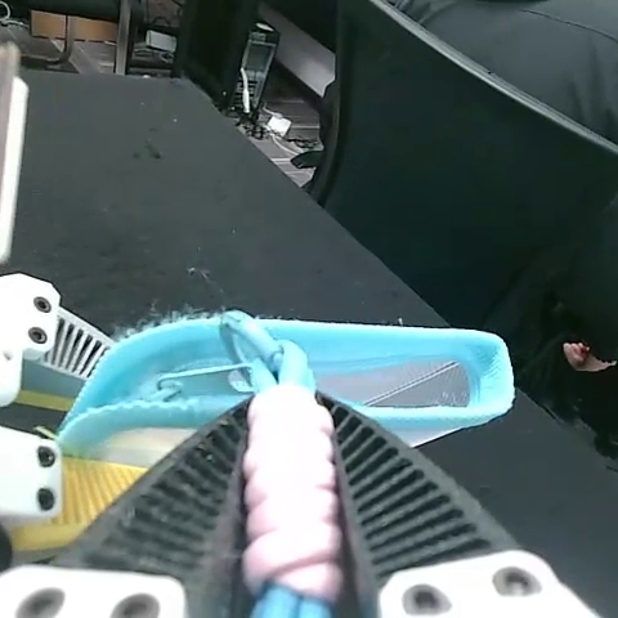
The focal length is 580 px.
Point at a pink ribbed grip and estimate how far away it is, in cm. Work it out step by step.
Position in the image: (291, 498)
Opposite edges: (245, 493), (335, 493)
Size in the image = 335 − 245 = 90 px
Real size ≈ 1.5 cm
Depth = focal length × real size / size in the image = 580 × 1.5 / 90 = 9.7 cm
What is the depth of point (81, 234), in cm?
44.1
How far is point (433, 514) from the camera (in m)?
0.089
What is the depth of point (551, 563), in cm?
38.4
